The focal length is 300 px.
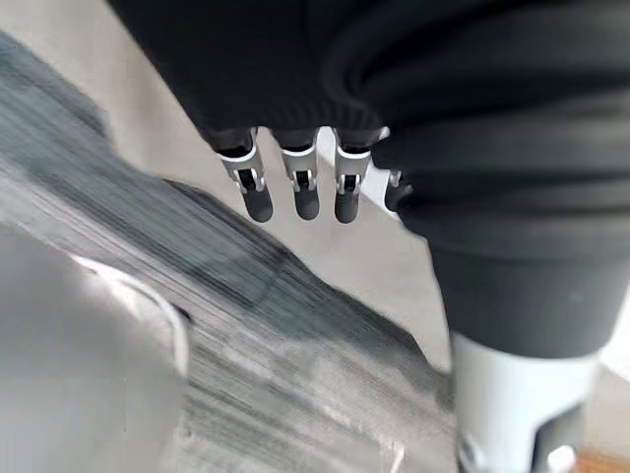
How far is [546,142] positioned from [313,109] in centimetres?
5.0

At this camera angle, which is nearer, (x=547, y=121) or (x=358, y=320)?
(x=547, y=121)

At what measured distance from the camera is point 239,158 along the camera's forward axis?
0.418 feet

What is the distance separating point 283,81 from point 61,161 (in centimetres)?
52.7

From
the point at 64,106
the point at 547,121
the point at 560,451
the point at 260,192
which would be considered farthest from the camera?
the point at 64,106

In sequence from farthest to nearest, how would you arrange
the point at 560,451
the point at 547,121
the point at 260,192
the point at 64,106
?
the point at 64,106
the point at 260,192
the point at 560,451
the point at 547,121

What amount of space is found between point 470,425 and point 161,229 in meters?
0.483

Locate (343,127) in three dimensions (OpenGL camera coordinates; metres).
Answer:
(0.005, 0.033, -0.082)

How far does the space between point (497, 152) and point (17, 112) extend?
620 millimetres

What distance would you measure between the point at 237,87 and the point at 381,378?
2.009 feet

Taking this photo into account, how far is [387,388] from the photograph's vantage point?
1.941 ft

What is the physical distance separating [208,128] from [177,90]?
1.4cm

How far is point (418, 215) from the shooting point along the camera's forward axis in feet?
0.214

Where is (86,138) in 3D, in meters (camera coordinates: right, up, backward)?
(-0.353, 0.160, -0.445)

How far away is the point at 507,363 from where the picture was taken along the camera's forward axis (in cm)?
6.5

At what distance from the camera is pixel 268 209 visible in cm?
17.4

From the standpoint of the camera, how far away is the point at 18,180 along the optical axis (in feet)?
1.362

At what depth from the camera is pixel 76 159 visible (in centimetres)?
43.8

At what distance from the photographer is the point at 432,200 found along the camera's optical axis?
0.063 m

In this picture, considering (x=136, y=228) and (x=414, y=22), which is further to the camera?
(x=136, y=228)

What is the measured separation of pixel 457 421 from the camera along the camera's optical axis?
7.9 centimetres

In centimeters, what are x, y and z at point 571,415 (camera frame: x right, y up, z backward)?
(5.4, -3.7, -6.4)

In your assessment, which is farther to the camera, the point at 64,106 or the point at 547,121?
the point at 64,106
